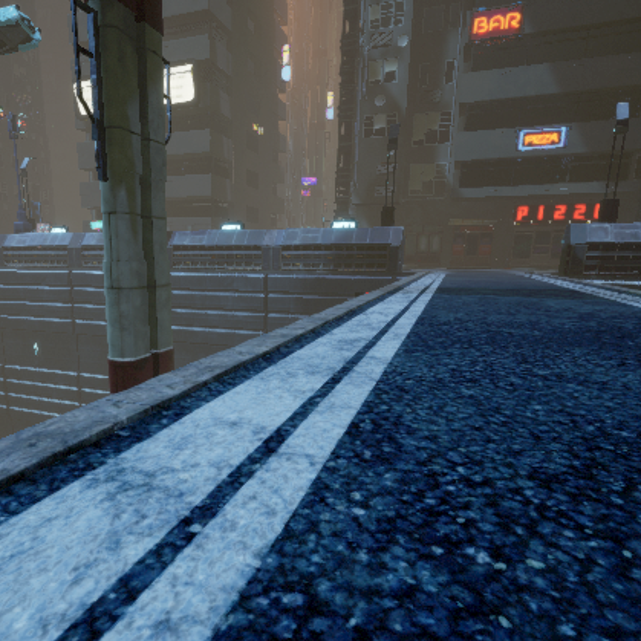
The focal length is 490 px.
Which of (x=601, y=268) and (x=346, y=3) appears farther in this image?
(x=346, y=3)

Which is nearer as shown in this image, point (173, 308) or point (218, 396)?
point (218, 396)

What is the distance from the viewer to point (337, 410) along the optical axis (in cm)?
215

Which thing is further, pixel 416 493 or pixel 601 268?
pixel 601 268

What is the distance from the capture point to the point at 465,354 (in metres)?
3.60

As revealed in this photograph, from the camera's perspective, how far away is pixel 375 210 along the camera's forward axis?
3483 centimetres

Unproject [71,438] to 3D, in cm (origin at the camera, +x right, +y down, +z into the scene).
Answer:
(-89, 42, 160)

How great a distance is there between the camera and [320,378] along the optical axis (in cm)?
272

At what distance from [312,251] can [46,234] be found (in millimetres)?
16567

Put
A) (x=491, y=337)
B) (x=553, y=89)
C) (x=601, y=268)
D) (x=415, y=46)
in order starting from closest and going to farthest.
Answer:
(x=491, y=337) < (x=601, y=268) < (x=553, y=89) < (x=415, y=46)

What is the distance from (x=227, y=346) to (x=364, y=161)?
1585cm

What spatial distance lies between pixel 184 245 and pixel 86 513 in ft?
83.4

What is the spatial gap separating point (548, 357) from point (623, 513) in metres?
2.33

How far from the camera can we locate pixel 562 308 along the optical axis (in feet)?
23.6

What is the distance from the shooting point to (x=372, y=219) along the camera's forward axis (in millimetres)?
34931

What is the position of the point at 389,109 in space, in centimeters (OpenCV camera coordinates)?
(390, -1272, 3253)

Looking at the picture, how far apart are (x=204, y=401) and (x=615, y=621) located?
1.76 m

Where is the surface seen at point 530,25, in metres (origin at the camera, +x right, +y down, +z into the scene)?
(10.52, -15.06, 29.05)

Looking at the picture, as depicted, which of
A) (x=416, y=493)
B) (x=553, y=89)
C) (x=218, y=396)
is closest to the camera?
(x=416, y=493)

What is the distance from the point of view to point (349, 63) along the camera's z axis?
3426 cm

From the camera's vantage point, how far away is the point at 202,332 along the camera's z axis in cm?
2503

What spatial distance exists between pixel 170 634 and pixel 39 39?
2779cm

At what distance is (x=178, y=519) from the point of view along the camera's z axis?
3.83 ft
